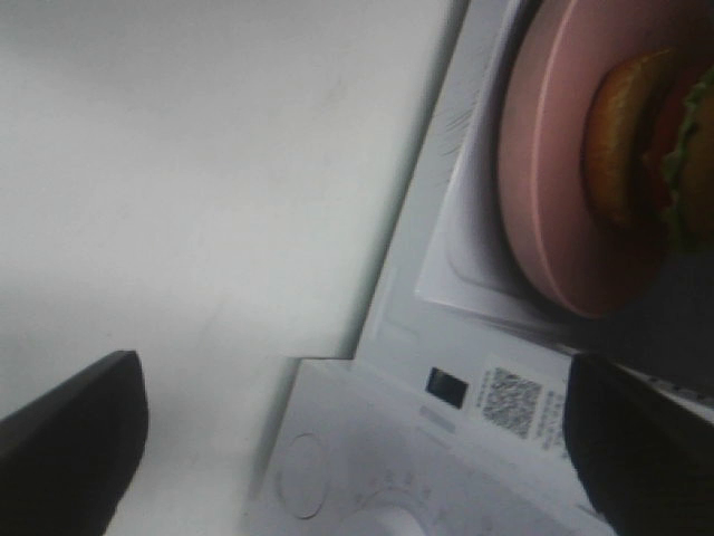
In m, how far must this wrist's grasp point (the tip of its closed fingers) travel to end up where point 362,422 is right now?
0.135

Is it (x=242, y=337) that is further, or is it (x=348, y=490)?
(x=242, y=337)

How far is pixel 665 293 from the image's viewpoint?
1.351 feet

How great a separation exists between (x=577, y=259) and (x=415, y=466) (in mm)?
179

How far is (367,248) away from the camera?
0.316m

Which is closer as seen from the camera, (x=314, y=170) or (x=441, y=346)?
(x=441, y=346)

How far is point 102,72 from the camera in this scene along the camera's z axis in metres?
0.215

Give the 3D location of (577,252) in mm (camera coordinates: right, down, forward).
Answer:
(133, 4, 340)

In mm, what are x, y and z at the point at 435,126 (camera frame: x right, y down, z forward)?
(41, -64, 295)

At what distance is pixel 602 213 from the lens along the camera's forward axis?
1.145ft

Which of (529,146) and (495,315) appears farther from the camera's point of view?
(495,315)

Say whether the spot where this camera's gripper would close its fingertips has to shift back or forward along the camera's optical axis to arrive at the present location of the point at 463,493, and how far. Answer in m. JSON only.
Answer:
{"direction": "forward", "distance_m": 0.082}

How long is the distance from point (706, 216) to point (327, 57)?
21.9 centimetres

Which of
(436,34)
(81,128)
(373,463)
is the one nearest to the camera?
(81,128)

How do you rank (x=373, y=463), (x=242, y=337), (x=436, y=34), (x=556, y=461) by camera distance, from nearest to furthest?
(x=556, y=461) → (x=373, y=463) → (x=242, y=337) → (x=436, y=34)

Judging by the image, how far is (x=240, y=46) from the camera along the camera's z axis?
0.810 ft

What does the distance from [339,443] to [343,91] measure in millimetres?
172

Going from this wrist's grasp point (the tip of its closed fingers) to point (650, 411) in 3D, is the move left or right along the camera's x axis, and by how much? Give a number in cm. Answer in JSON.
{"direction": "right", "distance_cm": 4.9}

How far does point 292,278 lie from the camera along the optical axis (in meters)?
0.288

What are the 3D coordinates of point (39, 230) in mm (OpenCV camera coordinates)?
(-120, -6, 212)

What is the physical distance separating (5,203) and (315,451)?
0.549 feet

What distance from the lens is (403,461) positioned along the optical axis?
0.741 feet

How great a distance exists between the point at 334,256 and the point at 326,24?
117 millimetres

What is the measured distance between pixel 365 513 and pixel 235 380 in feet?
0.313

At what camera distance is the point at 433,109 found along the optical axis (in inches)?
12.84

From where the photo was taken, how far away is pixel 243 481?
0.963ft

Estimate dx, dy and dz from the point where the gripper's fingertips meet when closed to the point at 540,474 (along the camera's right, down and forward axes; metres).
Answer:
(0.060, 0.043, 0.063)
